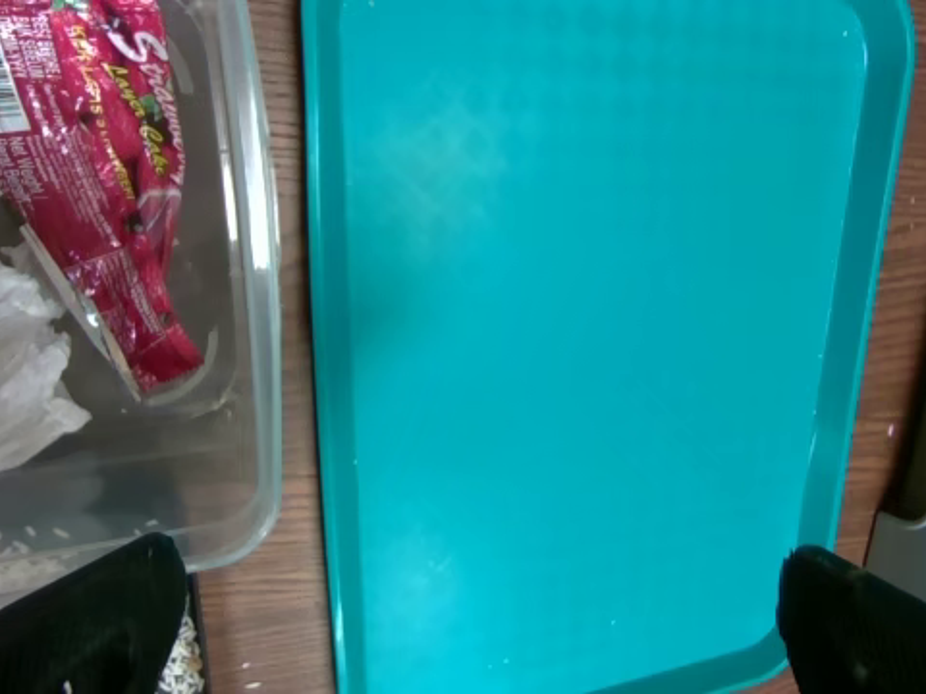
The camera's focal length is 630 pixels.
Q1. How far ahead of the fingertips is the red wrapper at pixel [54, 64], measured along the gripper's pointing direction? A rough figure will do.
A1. 0.15 m.

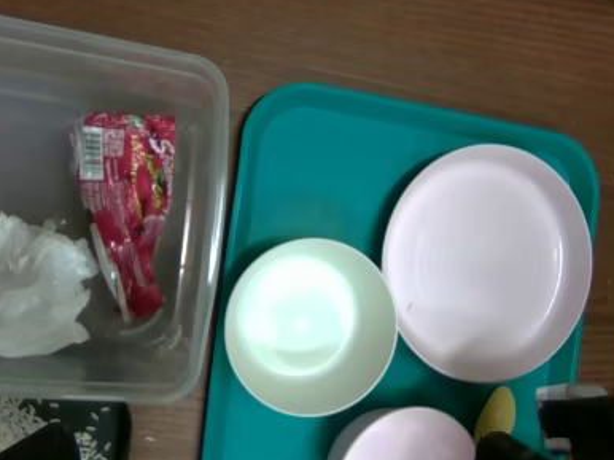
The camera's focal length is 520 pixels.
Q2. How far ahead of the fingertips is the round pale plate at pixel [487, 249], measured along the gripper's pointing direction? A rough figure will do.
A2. 0.32 m.

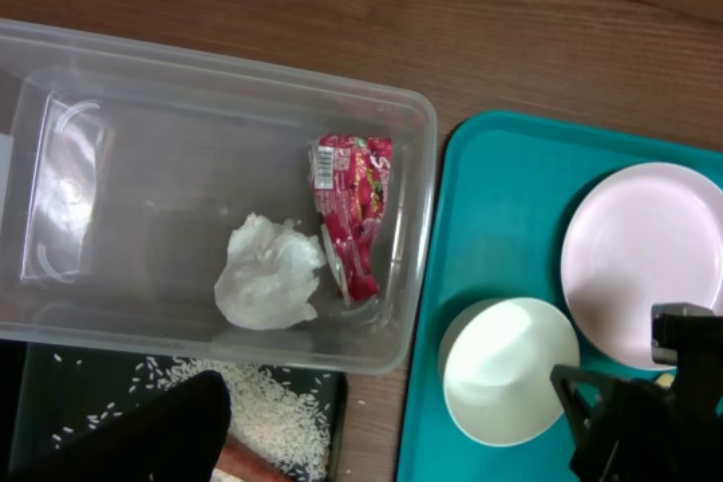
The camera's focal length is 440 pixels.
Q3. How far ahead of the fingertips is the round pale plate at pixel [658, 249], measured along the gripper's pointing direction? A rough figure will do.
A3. 0.30 m.

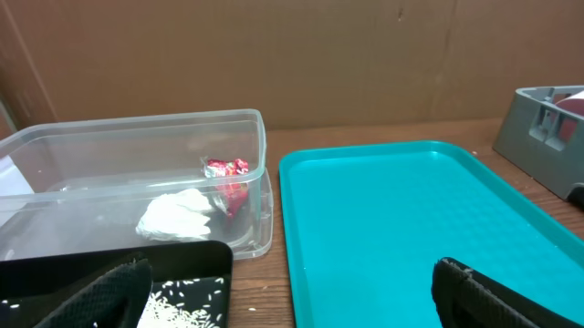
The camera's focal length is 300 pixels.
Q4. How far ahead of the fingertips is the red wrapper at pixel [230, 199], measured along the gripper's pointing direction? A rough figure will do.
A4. 0.17 m.

